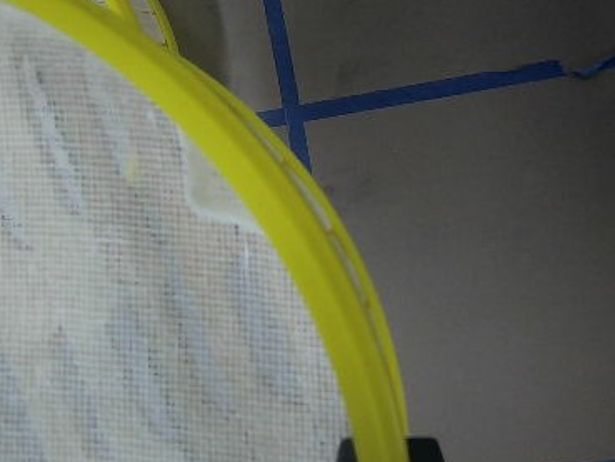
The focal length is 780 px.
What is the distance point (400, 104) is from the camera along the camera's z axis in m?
0.436

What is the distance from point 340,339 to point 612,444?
39.7cm

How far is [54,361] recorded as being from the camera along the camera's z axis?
174mm

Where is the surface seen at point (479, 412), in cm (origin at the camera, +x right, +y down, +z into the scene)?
(10.2, 10.8, 46.5)

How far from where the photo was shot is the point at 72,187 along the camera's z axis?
0.163 meters

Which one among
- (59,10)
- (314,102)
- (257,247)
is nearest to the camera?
(59,10)

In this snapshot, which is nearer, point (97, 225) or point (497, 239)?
point (97, 225)

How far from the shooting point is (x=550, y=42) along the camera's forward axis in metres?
0.419

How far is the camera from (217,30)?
44.1cm

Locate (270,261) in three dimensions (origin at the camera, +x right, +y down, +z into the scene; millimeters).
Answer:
(-7, 6, 153)

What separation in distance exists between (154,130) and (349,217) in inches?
12.06

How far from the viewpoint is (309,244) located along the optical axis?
11.9 centimetres

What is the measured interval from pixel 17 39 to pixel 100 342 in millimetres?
66

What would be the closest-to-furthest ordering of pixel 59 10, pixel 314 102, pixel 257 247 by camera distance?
pixel 59 10 → pixel 257 247 → pixel 314 102

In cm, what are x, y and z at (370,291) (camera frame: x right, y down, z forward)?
(1.1, 1.0, 13.3)

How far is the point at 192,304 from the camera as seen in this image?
0.534 feet

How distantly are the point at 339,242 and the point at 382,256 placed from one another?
0.329 metres

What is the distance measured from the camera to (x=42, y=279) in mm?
170

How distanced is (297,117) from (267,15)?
0.196 feet

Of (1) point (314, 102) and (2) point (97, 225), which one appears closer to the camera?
(2) point (97, 225)

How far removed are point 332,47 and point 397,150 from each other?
0.069m

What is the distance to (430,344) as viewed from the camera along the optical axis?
46.1cm

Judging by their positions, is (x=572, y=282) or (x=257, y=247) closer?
(x=257, y=247)
